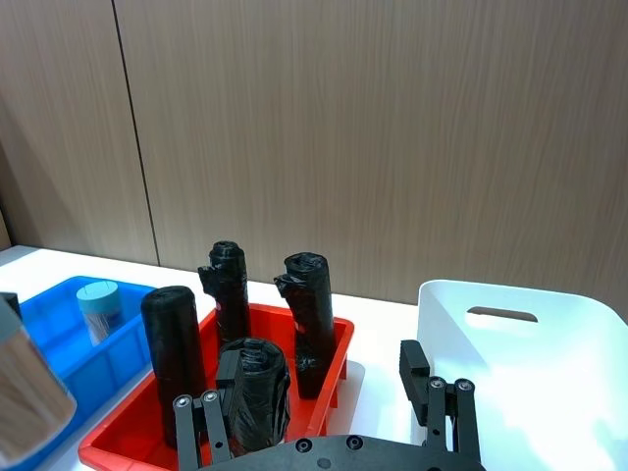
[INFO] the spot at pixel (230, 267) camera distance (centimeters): 42.9
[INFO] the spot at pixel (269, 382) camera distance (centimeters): 24.5
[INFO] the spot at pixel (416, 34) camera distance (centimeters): 48.7
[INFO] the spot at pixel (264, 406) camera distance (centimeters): 24.9
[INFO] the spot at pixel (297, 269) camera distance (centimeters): 38.7
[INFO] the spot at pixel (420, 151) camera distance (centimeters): 53.6
